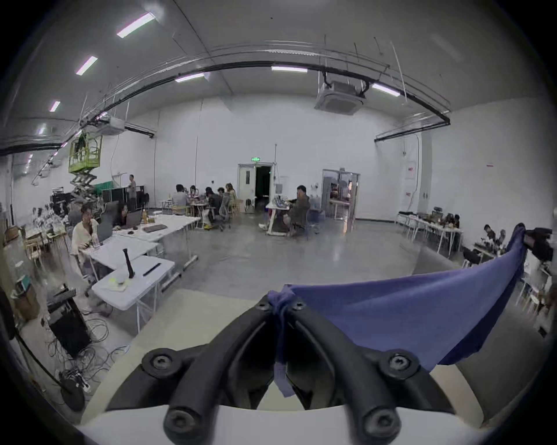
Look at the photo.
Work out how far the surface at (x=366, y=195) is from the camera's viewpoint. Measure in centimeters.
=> I'd say 652.5 centimeters.
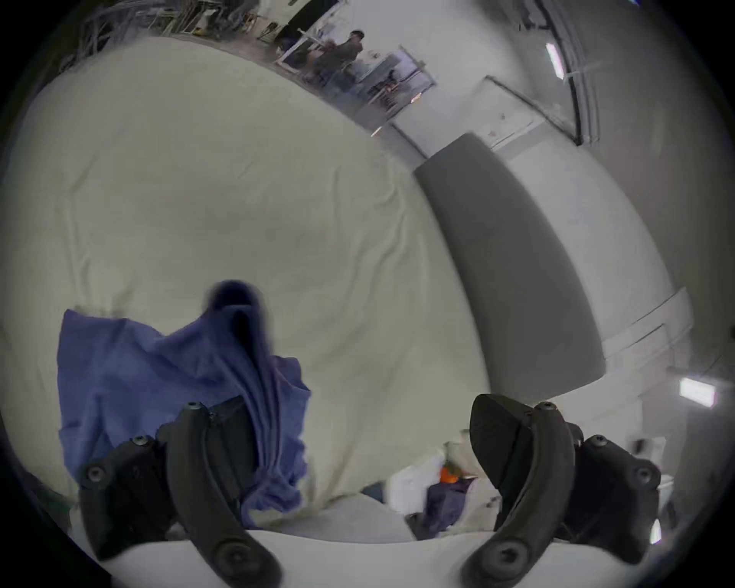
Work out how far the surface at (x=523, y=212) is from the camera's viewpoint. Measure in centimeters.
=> I'd say 78.6 centimeters.
